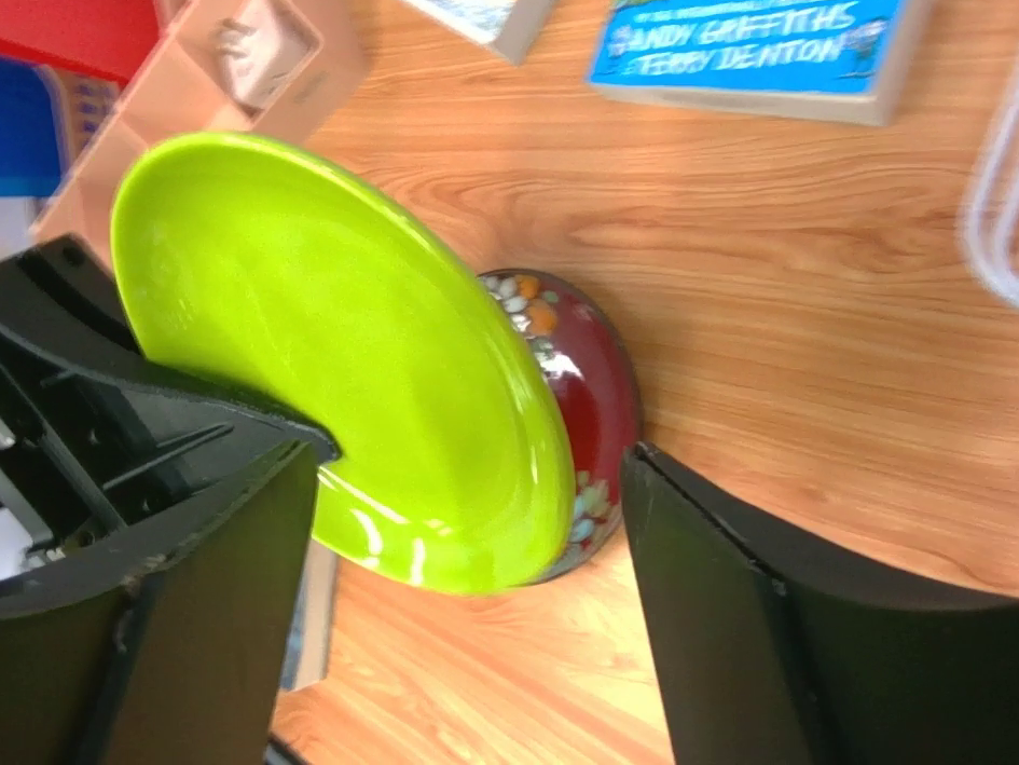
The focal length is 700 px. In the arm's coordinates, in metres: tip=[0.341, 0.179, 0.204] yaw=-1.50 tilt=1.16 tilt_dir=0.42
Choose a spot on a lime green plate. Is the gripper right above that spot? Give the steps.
Lime green plate: pixel (299, 297)
Where the gripper would land: (531, 457)
Offset right in the image: about -0.053 m
Offset up in the image: about 0.044 m
Image right, in the arm's axes = (cos(yaw), sin(yaw)) = (cos(-1.50), sin(-1.50)) = (0.071, -0.997)
Image up, in the arm's axes = (-sin(yaw), cos(yaw)) = (0.997, 0.071)
Move = offset right * image right + offset up * image up = -0.053 * (0.071, -0.997) + 0.044 * (0.997, 0.071) = (0.040, 0.056) m
Goal = tip + move = (0.341, 0.179) + (0.040, 0.056) = (0.381, 0.235) m
Length of the move = sqrt(0.040^2 + 0.056^2) = 0.069 m
Lined up (within 0.02 m)? 0.069 >= 0.02, so no
